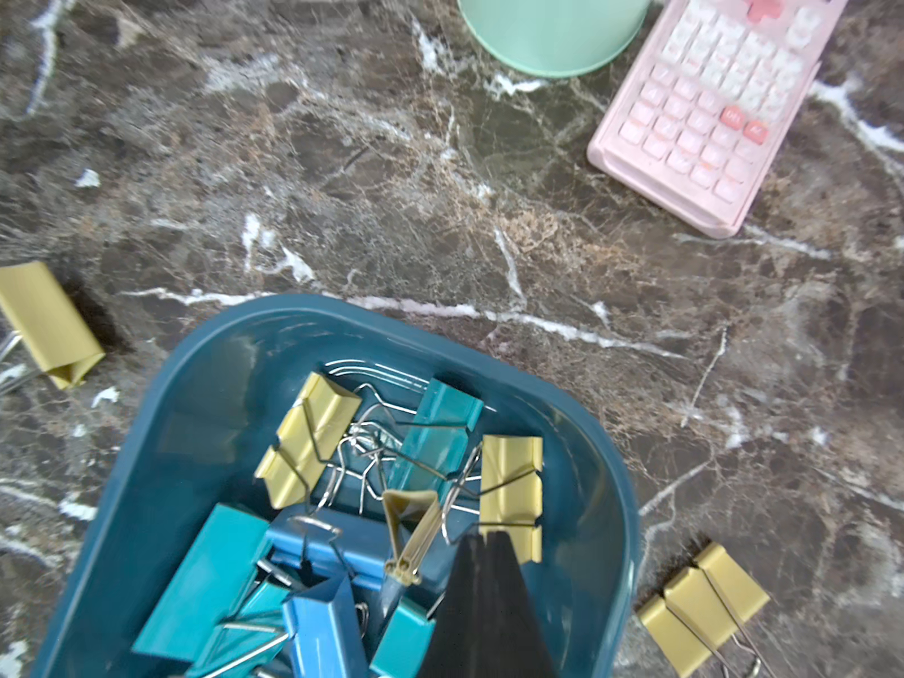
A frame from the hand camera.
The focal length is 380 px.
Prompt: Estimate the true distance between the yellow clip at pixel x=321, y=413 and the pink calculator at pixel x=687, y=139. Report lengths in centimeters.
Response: Approximately 20.7 centimeters.

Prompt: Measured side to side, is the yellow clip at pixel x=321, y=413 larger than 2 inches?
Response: no

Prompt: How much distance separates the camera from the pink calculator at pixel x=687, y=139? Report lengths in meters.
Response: Around 0.181 meters.

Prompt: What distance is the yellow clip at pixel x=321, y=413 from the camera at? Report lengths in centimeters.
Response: Around 16.6 centimeters.

